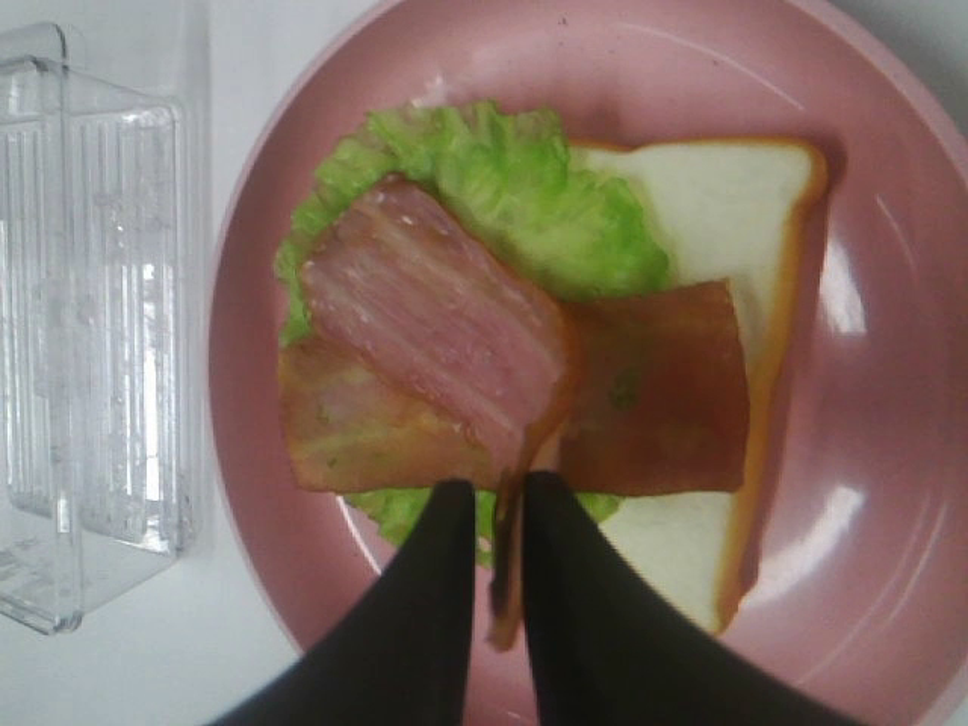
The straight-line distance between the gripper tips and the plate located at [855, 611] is 9.8 cm.
